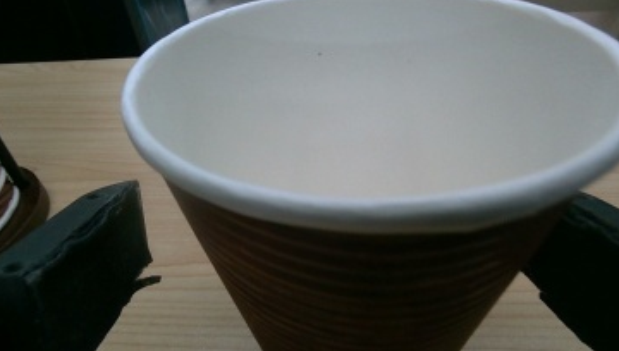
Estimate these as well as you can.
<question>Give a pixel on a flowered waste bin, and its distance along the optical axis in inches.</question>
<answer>no flowered waste bin in this image</answer>
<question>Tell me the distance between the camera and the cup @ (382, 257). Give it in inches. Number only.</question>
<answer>1.8</answer>
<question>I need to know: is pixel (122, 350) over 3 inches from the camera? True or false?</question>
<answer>true</answer>
